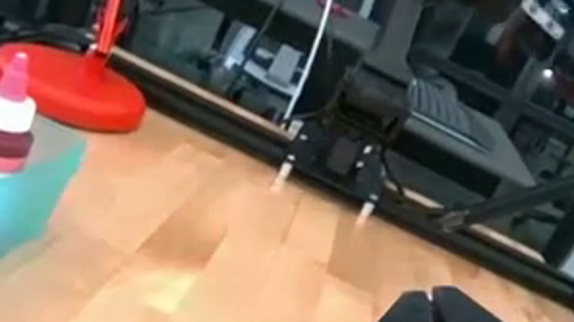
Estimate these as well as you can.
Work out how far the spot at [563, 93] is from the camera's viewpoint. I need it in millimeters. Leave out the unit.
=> 3684
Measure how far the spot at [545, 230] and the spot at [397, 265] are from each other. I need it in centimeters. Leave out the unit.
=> 359.9
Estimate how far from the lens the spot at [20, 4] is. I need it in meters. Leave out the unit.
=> 3.059
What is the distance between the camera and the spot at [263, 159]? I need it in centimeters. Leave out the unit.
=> 75.4
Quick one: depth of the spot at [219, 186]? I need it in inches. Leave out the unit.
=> 24.7
